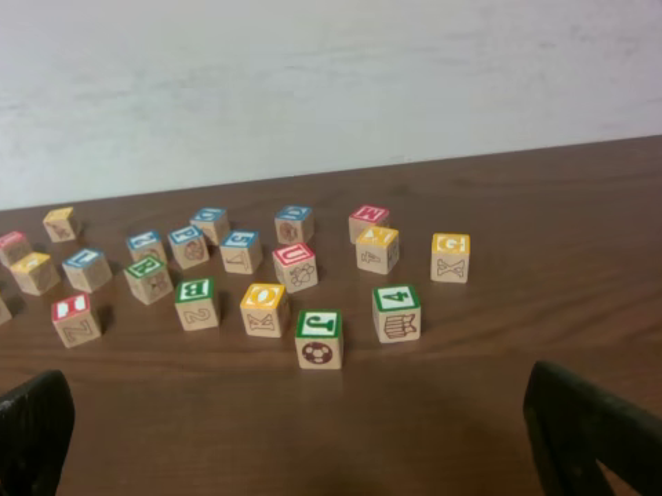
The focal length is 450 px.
lens-to-point x=37, y=128 distance: 563 mm
lens-to-point x=29, y=194 distance: 611 mm
lens-to-point x=625, y=219 distance: 459 mm
lens-to-point x=0, y=166 distance: 585 mm
lens-to-point x=145, y=28 distance: 512 mm
lens-to-point x=244, y=364 distance: 329 mm
